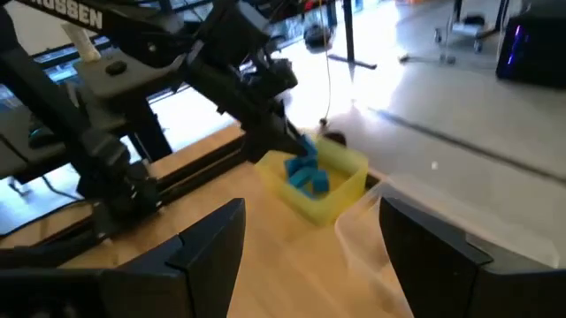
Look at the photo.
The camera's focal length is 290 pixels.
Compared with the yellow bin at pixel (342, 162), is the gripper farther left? yes
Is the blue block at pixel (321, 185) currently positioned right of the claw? yes
